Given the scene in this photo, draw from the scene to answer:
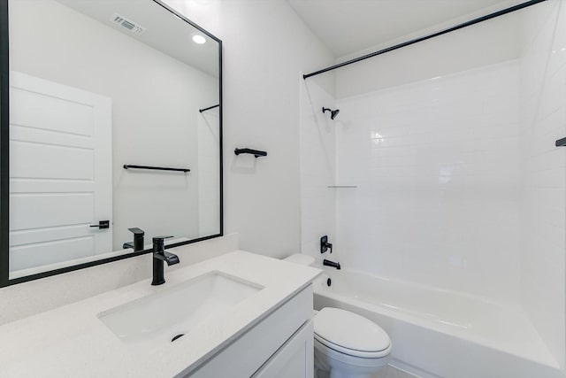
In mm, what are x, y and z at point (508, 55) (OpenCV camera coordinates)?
(1771, -1047, 1757)

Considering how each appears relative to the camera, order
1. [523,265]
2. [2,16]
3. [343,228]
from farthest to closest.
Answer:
[343,228] → [523,265] → [2,16]

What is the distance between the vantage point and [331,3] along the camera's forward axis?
176 cm

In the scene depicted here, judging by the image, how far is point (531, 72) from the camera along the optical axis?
1.52 m

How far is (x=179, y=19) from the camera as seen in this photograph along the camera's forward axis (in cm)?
107

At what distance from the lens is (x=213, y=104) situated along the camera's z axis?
4.01 ft

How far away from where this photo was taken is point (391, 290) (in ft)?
6.98

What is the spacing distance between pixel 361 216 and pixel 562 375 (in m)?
1.52

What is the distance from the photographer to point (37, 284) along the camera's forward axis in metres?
0.67

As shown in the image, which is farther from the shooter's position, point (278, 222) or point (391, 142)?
point (391, 142)

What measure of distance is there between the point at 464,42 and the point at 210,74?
7.09ft

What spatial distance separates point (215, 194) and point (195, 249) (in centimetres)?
31

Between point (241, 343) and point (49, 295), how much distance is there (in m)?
0.61

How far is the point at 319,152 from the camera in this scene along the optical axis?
222 centimetres

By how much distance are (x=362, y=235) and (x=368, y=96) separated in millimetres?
1454

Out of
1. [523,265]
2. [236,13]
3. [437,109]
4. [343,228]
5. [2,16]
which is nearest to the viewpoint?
[2,16]

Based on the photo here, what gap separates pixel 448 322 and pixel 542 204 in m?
1.14

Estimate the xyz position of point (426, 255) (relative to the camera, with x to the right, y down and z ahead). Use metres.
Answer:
(1.32, 0.61, 2.05)

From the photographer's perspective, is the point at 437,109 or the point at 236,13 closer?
the point at 236,13

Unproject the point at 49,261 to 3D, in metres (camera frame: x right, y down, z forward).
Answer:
(-0.74, 0.23, 0.71)

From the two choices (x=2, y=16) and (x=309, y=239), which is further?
(x=309, y=239)

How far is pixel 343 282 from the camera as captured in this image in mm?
2305

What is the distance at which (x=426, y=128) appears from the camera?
2.06 m
